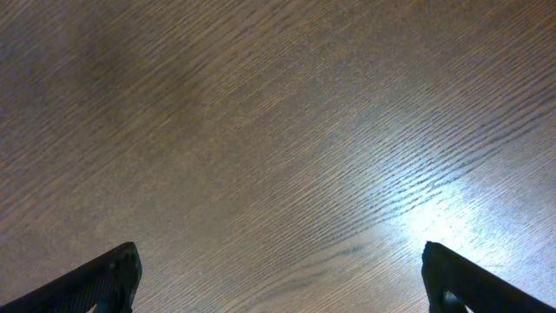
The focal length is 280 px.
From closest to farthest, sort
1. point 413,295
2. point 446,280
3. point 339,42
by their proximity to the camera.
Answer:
1. point 446,280
2. point 339,42
3. point 413,295

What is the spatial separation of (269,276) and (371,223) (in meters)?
0.092

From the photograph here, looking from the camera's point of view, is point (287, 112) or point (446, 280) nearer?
point (446, 280)

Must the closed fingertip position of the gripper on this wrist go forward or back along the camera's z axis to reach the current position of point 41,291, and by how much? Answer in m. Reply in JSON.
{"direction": "back", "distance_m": 0.030}

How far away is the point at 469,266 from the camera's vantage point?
0.236ft

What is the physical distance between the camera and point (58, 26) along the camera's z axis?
18.1cm

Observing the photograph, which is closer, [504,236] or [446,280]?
[446,280]

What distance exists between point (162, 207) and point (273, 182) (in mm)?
85

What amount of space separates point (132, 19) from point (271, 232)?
0.178 meters

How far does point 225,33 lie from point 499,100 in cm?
20.8

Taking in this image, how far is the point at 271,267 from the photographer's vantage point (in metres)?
0.225

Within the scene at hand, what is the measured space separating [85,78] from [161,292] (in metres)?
0.169

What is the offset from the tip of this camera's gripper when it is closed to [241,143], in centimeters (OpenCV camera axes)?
(-2.4, -4.3, 10.9)

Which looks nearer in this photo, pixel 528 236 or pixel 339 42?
pixel 339 42

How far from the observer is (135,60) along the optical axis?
0.188m

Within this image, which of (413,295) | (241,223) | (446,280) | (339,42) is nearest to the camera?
(446,280)

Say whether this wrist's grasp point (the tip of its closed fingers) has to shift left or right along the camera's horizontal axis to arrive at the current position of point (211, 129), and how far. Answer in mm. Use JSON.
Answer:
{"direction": "left", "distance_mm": 45}

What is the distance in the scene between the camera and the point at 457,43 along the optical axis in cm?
20.0

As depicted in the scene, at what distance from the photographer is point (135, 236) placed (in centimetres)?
21.2

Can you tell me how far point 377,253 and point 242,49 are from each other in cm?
18.9

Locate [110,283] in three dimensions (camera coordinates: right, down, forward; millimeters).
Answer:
(-48, 37, 82)

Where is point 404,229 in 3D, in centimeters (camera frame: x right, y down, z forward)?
(10.4, 5.9, 22.6)

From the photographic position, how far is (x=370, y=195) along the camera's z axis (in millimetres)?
219

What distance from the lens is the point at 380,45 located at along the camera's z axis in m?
0.197

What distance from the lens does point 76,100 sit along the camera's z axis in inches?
7.49

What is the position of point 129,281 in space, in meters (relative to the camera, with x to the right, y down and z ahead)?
(-0.048, 0.041, 0.091)

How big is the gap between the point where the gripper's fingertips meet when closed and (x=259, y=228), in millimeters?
125
